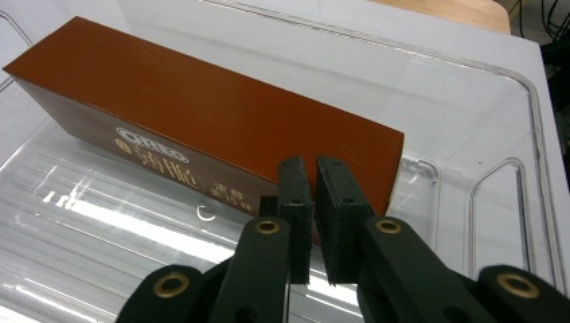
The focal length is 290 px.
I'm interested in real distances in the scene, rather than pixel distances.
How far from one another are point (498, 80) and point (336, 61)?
0.126 m

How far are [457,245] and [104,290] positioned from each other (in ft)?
0.616

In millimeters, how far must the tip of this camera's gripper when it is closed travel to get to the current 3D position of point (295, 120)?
24

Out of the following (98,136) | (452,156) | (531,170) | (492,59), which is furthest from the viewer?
(492,59)

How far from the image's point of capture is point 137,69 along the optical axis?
0.135 metres

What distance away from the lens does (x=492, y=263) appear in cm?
15.9

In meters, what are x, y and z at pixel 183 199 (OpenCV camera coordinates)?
(-0.058, 0.022, 0.169)

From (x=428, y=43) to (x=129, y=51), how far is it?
235 millimetres

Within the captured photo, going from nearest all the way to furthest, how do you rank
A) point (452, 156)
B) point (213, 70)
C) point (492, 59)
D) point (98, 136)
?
point (213, 70) < point (98, 136) < point (452, 156) < point (492, 59)

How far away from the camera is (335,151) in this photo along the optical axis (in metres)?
0.109

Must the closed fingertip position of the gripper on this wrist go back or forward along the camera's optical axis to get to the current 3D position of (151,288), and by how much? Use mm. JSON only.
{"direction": "back", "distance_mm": 59}

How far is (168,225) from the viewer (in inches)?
6.33

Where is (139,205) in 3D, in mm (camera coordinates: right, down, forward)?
(-83, 25, 166)

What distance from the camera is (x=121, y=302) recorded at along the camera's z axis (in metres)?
0.141

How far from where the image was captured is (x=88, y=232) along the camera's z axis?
0.514 ft

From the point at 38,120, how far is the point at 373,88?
0.234m

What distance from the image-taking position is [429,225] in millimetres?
168

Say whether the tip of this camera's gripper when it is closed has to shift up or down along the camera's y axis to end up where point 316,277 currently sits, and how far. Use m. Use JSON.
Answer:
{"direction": "down", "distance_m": 0.054}

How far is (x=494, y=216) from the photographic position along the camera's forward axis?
0.173 metres

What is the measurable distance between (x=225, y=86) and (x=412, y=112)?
145 mm

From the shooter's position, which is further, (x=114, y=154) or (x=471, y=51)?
(x=471, y=51)

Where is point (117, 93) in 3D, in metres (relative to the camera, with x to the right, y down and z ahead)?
(-0.070, -0.029, 0.123)

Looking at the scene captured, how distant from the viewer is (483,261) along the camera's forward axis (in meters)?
0.159

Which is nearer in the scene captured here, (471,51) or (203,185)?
(203,185)

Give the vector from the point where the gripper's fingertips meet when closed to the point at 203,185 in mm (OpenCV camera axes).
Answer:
(-51, 6, 39)

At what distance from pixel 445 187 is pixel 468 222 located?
0.078ft

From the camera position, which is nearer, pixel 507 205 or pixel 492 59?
pixel 507 205
